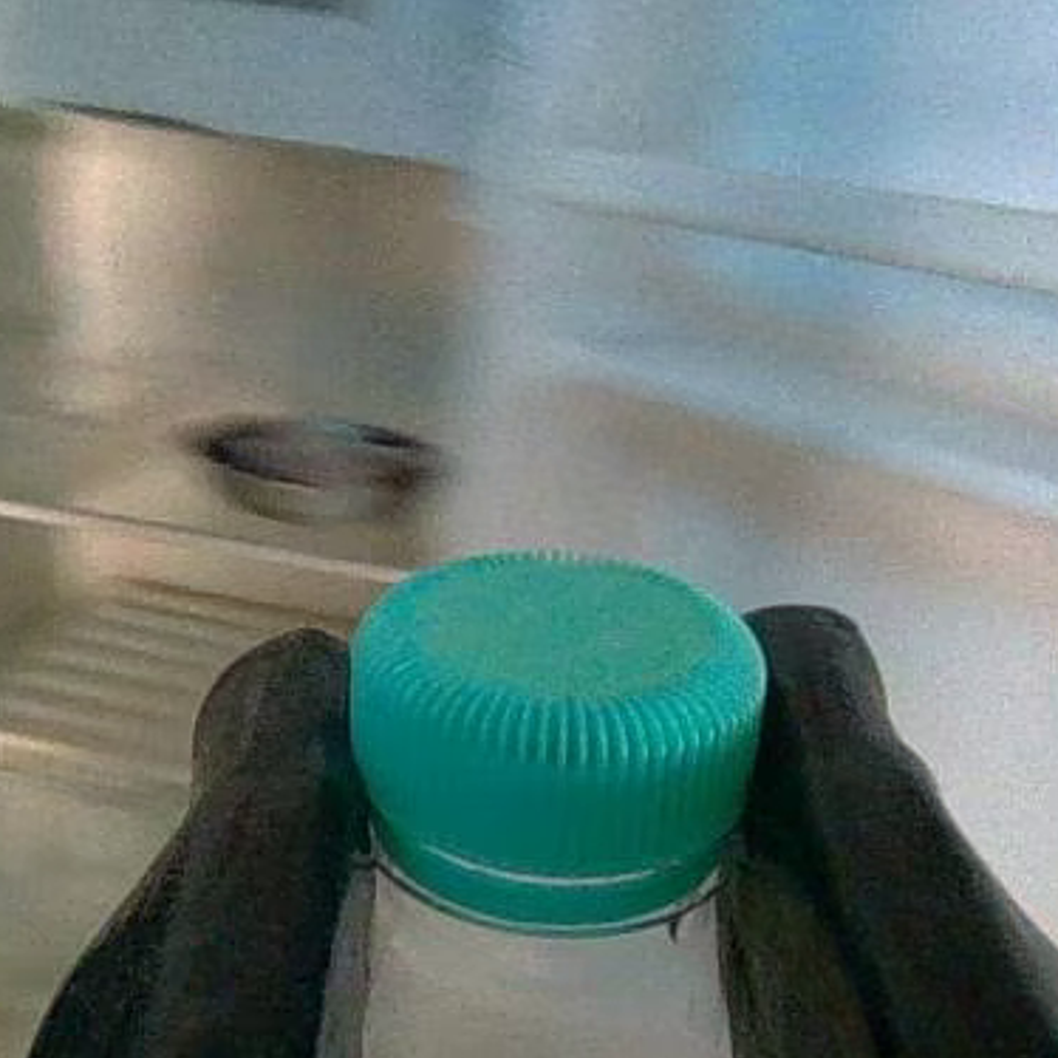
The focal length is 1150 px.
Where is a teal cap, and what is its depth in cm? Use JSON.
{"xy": [553, 728], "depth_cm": 7.2}
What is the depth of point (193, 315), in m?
0.815
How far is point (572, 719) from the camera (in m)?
0.072
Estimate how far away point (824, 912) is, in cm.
6.7
